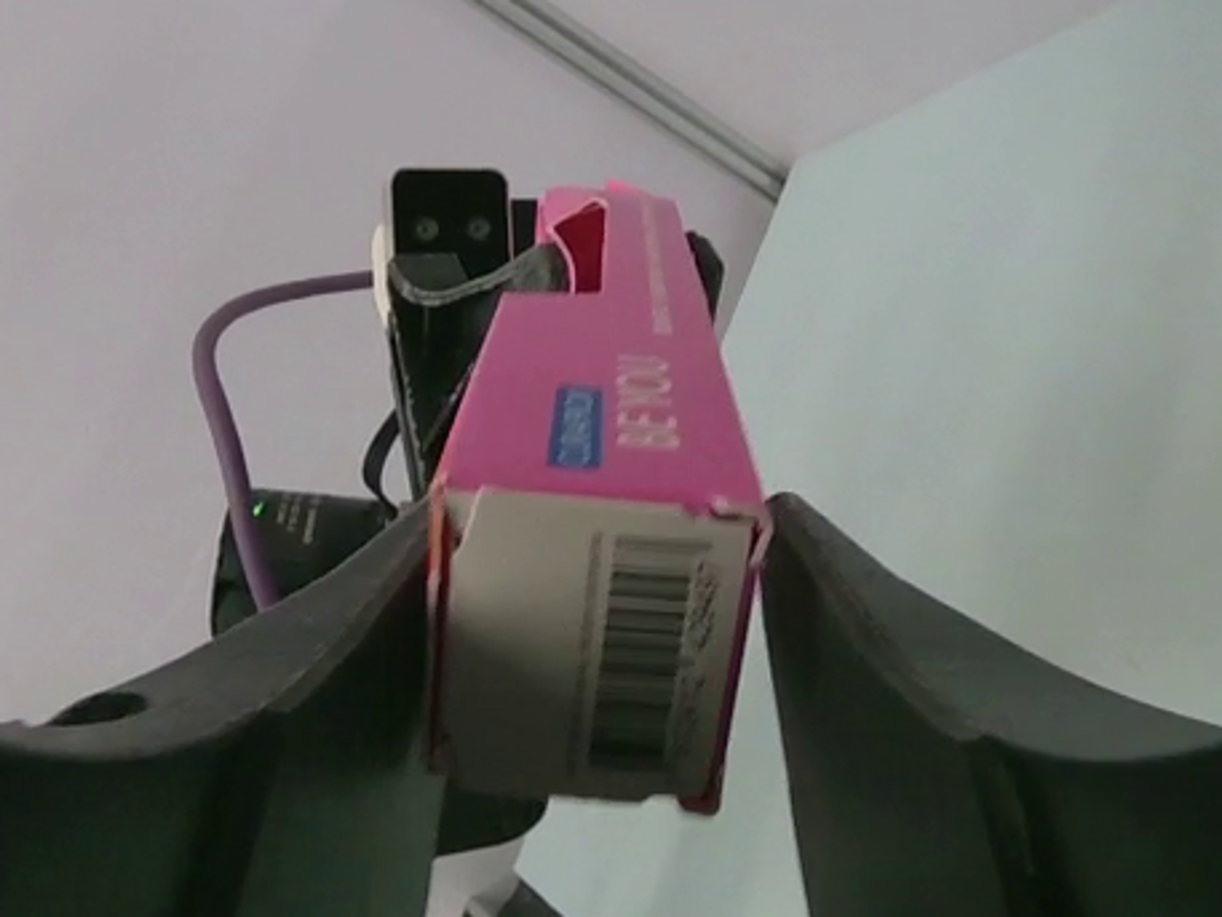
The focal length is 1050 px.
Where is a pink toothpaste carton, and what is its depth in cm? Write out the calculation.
Position in the image: (600, 528)
Edge pixels: (438, 477), (762, 508)
Size in the image = √((762 - 438)² + (508 - 477)²) = 325 px
True size ≈ 3.5 cm
Distance = focal length × true size / size in the image = 1050 × 3.5 / 325 = 11.3 cm
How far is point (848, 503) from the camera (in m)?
0.700
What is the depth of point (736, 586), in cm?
10.8
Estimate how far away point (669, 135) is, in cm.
103.1
